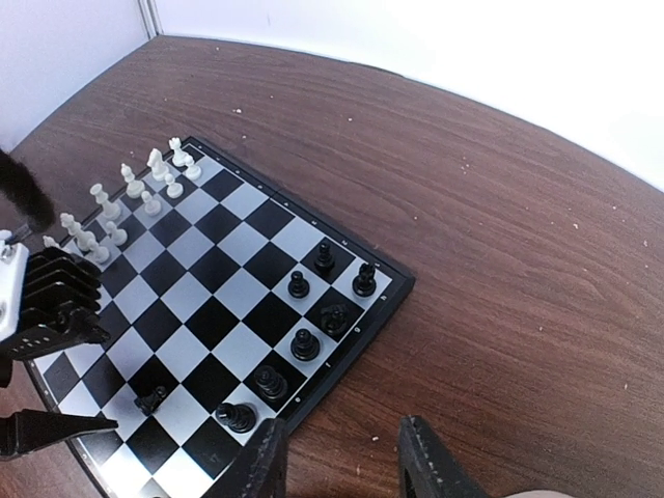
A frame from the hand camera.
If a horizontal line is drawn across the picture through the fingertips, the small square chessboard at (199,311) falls above it.
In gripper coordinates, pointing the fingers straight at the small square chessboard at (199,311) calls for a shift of 4.1 inches to the left and 2.2 inches down.
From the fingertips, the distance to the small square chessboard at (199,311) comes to 7.2 inches.
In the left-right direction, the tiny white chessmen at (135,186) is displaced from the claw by 7.8 inches to the left.
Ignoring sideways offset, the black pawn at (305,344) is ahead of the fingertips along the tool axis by 4.5 inches.
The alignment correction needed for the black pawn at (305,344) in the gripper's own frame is 0.9 inches to the left and 2.4 inches down.
